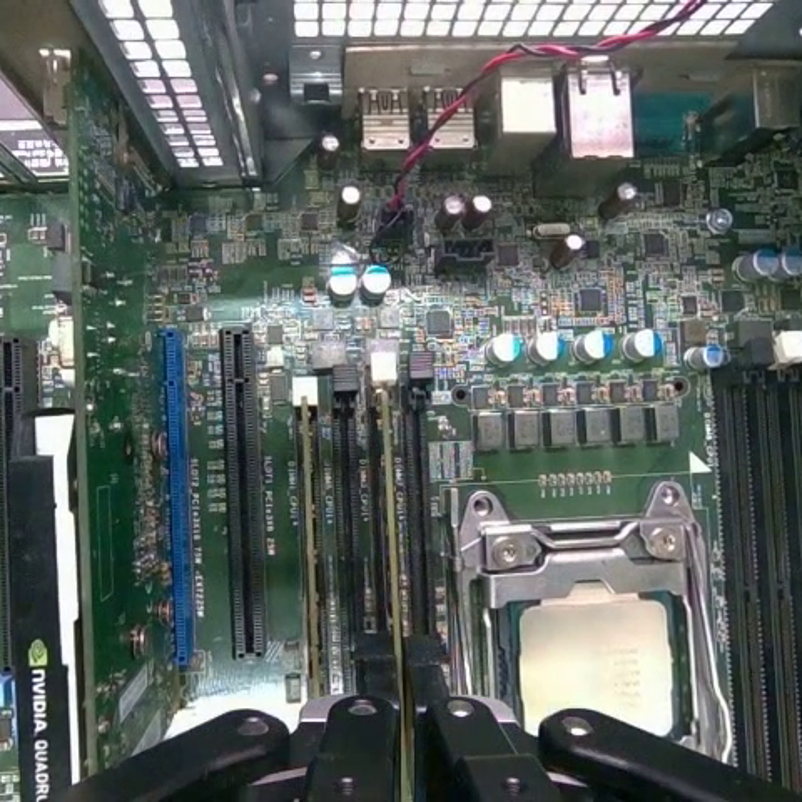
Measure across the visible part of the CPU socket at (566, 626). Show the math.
Actual span ≈ 7.5 cm
Opposite edges: (452, 633), (711, 619)
Apparent span = sqrt((711 - 452)^2 + (633 - 619)^2) = 259 px
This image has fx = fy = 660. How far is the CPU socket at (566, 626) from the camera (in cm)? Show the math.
Distance = focal length * actual span / apparent span = 660 * 7.5 / 259 = 19.1 cm
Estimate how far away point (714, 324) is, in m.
0.198
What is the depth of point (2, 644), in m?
0.181
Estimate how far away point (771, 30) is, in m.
0.160
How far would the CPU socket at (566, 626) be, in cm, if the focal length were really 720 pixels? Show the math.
Distance = focal length * actual span / apparent span = 720 * 7.5 / 259 = 20.8 cm
